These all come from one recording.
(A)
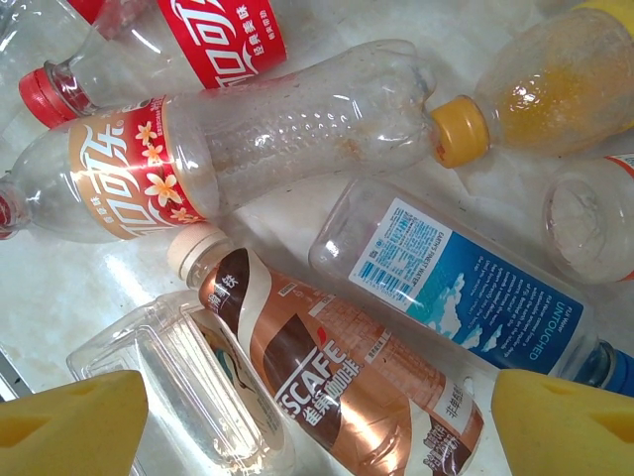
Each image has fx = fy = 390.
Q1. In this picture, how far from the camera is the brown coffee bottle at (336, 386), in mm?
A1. Approximately 158 mm.

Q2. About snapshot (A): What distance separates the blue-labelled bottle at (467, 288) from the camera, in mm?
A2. That's 158 mm.

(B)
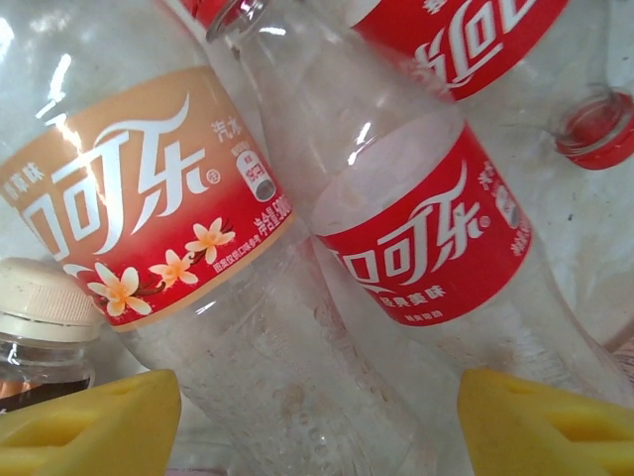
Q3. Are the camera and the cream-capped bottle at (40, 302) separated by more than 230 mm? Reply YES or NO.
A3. NO

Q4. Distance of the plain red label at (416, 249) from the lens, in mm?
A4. Roughly 112 mm from the viewpoint.

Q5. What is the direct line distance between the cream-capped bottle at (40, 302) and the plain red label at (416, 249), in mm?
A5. That's roughly 105 mm.

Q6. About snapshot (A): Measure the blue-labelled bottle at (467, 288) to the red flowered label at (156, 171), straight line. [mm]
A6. Close to 139 mm.

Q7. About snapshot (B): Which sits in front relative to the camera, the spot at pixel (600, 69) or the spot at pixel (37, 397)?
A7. The spot at pixel (37, 397) is the nearer one.

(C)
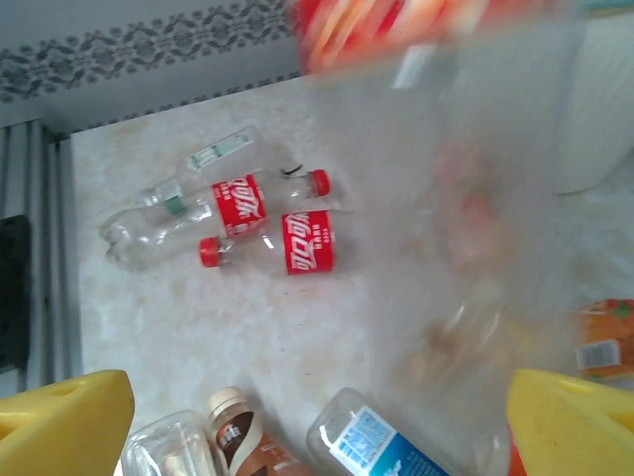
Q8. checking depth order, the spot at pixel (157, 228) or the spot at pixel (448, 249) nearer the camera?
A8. That would be the spot at pixel (448, 249).

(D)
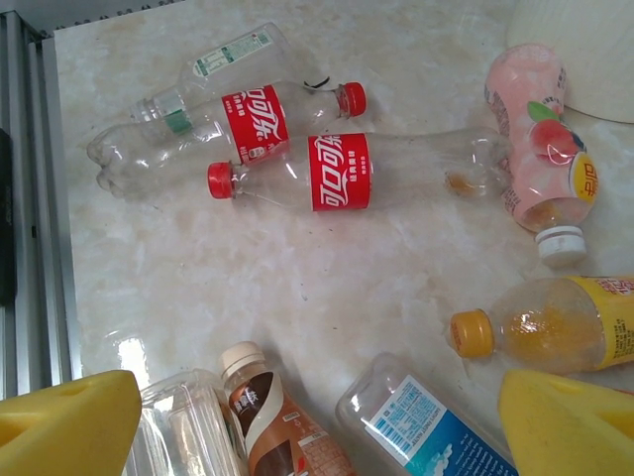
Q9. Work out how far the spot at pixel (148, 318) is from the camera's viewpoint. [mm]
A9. About 305 mm.

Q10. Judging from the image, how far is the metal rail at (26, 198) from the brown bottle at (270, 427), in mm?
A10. It comes to 324 mm.

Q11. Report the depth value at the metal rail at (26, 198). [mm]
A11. The depth is 367 mm.

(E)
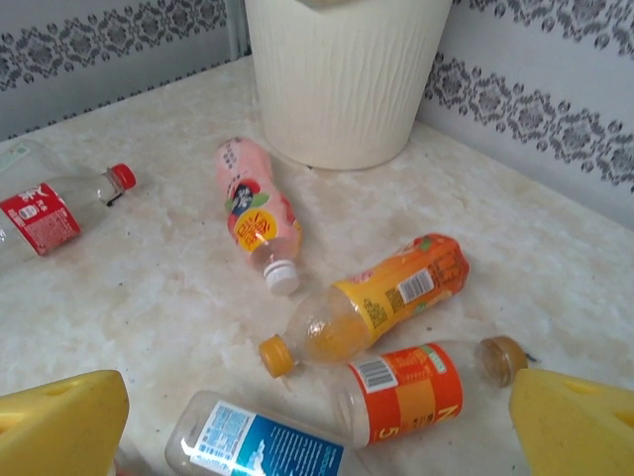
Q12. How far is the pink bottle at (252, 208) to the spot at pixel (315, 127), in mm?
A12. Best guess: 148 mm.

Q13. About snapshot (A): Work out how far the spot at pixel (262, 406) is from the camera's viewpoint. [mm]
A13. Maybe 190 mm.

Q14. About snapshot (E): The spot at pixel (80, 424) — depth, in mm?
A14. About 77 mm from the camera.

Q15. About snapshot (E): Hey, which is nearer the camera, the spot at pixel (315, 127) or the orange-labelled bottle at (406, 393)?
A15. The orange-labelled bottle at (406, 393).

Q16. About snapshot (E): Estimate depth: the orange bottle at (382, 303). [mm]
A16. Close to 323 mm.

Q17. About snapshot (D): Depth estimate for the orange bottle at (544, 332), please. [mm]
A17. 245 mm from the camera.

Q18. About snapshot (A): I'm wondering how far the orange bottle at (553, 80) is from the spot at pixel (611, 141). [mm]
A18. Just about 72 mm.

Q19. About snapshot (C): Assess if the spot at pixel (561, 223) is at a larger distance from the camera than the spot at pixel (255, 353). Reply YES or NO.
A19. YES

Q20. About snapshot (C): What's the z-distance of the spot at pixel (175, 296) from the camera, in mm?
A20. 397 mm from the camera.

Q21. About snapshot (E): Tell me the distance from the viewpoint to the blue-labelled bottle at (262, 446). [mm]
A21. I'd say 245 mm.

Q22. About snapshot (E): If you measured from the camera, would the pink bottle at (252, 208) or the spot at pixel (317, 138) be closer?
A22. The pink bottle at (252, 208), I think.

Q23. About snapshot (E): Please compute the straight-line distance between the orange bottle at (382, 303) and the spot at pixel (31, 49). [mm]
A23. Best guess: 624 mm.

